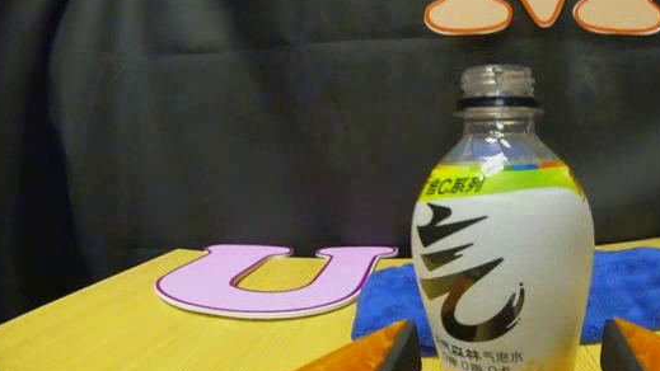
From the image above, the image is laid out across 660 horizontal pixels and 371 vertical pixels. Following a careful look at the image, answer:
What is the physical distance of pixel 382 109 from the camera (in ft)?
2.097

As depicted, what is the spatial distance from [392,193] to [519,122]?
1.797ft

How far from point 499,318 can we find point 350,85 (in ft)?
1.916

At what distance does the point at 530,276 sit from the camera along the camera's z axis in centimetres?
10.8

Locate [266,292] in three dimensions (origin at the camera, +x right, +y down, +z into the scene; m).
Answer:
(-0.085, 0.141, 0.476)

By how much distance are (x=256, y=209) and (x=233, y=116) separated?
0.189 metres

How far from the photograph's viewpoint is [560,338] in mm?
114

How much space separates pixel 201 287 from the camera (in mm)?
490

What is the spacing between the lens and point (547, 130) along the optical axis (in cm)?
55.7

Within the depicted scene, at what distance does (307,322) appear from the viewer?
390 mm

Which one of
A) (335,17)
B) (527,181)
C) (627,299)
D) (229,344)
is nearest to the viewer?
(527,181)

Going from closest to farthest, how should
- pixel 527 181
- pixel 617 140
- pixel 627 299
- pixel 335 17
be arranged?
pixel 527 181, pixel 627 299, pixel 617 140, pixel 335 17

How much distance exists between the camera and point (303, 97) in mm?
682

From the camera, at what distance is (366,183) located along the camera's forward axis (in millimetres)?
674

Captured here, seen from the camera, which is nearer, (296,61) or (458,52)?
(458,52)

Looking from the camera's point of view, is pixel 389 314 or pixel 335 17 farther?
pixel 335 17

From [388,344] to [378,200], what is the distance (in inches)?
21.37

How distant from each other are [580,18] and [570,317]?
60.0 cm

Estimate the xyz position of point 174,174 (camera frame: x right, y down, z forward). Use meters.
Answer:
(-0.321, -0.016, 0.785)

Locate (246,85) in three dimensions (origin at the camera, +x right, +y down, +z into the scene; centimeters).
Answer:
(-16.3, -19.2, 71.6)

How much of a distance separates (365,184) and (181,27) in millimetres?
519

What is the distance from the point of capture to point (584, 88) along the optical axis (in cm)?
52.1

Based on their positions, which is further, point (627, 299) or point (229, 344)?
point (229, 344)
